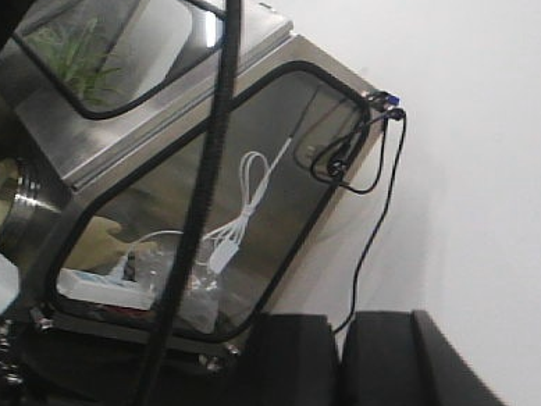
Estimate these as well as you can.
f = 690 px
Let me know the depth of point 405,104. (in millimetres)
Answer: 1219mm
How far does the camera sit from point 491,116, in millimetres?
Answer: 1089mm
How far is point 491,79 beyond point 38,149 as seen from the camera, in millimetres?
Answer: 171mm
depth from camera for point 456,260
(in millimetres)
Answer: 1091mm
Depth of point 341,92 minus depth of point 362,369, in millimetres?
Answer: 939mm
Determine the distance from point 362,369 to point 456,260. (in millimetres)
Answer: 1038mm
